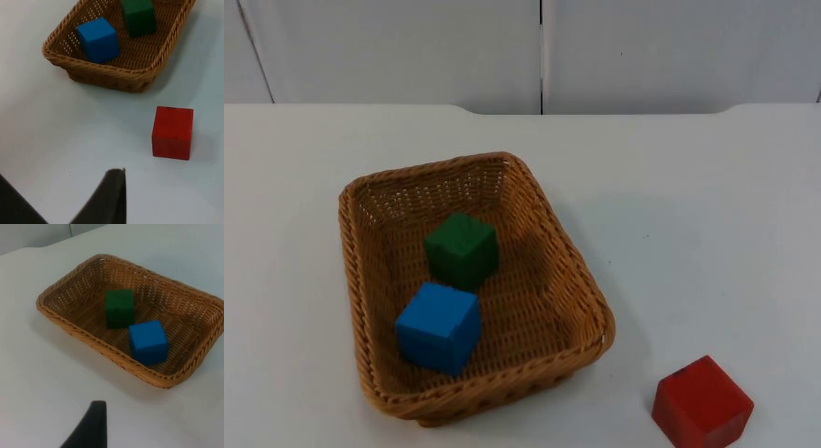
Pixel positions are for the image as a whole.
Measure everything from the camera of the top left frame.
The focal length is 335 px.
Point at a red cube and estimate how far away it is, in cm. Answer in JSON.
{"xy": [173, 132], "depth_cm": 42.1}
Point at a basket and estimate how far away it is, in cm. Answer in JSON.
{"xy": [106, 76], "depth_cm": 50.3}
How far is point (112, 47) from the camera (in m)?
0.56
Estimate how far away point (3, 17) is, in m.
0.70
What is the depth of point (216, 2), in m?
0.68
